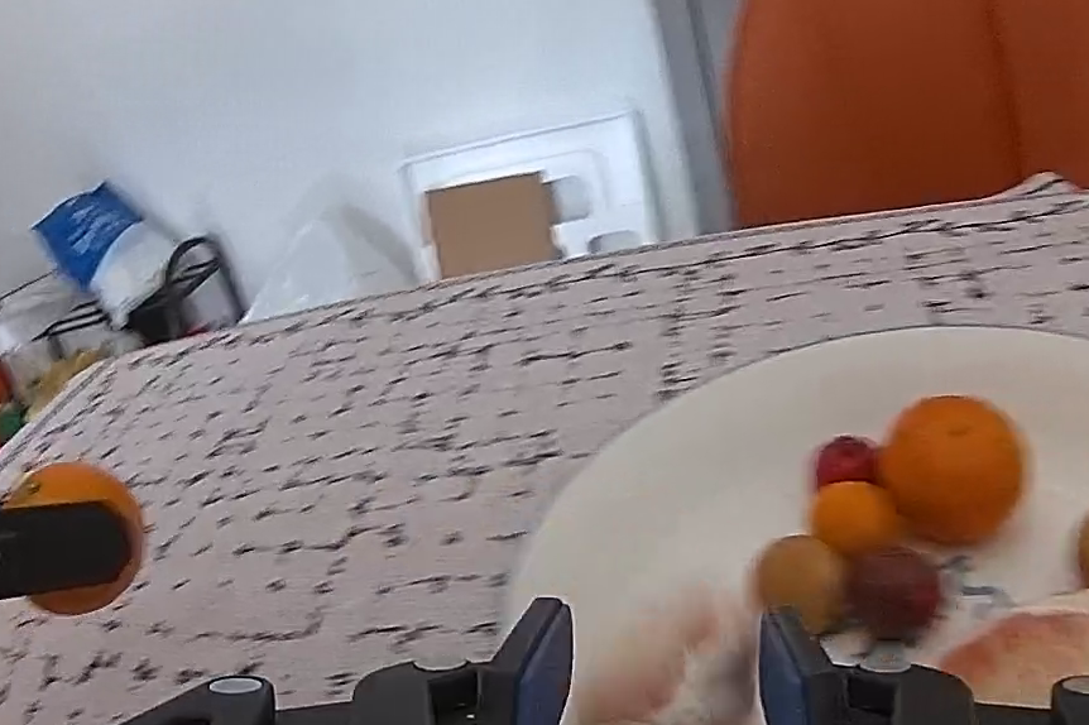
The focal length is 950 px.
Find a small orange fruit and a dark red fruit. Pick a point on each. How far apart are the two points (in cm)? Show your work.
Small orange fruit: pixel (950, 460), depth ≈ 23.3 cm
Dark red fruit: pixel (893, 586), depth ≈ 21.9 cm
Offset in the image plane ≈ 3.5 cm
Depth offset = 23.3 − 21.9 = 1.4 cm
Total distance = √(offset in the image plane² + depth offset²) = √(3.5² + 1.4²) = 3.8 cm
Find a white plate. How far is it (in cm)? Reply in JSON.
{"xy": [684, 500], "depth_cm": 26.6}
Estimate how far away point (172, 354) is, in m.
0.535
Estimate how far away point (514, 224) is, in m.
1.687
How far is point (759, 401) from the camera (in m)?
0.279
